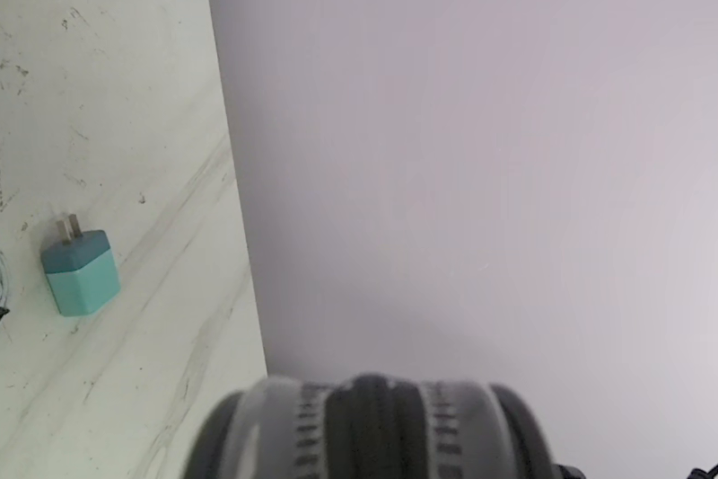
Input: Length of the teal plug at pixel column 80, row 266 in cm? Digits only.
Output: 6.3
